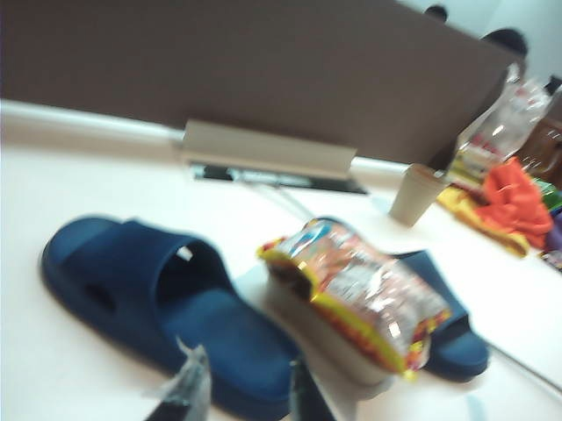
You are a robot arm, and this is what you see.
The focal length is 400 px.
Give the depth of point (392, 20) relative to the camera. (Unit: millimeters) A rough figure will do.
approximately 722 mm
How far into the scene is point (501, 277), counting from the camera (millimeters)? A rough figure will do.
approximately 708 mm
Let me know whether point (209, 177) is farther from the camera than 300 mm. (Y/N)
Y
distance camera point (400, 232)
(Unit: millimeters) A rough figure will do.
approximately 721 mm
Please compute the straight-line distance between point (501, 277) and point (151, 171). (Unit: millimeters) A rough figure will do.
approximately 618 mm
